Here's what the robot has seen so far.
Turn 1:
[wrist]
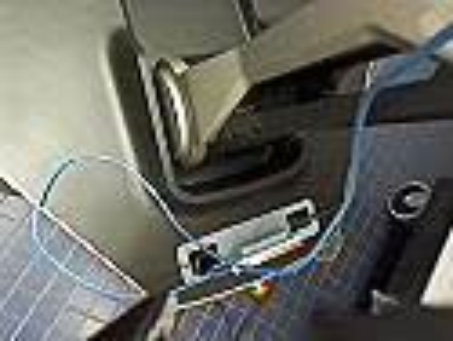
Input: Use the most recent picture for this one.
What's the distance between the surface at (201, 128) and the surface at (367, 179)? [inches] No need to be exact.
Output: 34 inches
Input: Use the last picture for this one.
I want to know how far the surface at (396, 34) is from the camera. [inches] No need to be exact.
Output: 6 inches
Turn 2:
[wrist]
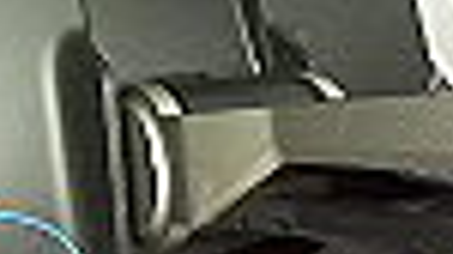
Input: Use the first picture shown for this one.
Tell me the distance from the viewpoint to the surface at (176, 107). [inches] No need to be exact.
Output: 13 inches
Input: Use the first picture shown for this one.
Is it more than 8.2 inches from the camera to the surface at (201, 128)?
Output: yes
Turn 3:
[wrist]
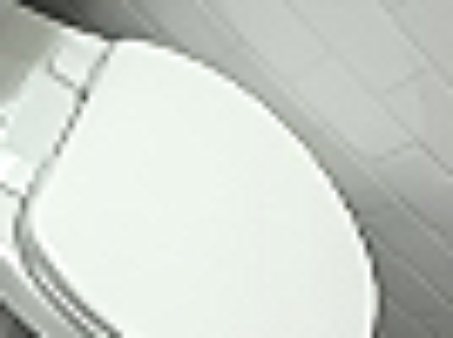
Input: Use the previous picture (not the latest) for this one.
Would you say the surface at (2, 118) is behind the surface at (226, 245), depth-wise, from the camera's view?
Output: no
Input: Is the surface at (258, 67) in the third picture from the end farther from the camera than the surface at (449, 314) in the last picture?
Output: no
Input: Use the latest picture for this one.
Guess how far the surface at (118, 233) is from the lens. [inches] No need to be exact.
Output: 23 inches
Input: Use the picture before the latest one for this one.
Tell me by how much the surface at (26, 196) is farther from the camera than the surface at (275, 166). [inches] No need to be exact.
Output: 3 inches
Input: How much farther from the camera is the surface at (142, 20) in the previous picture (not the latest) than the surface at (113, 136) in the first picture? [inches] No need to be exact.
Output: 5 inches
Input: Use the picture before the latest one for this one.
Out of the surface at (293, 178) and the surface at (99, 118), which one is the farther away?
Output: the surface at (99, 118)
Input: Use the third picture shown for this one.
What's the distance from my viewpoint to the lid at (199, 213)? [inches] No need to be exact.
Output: 26 inches
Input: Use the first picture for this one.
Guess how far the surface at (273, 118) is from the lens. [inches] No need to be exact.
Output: 10 inches
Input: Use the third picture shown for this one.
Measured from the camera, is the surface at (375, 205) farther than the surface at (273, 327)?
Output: yes
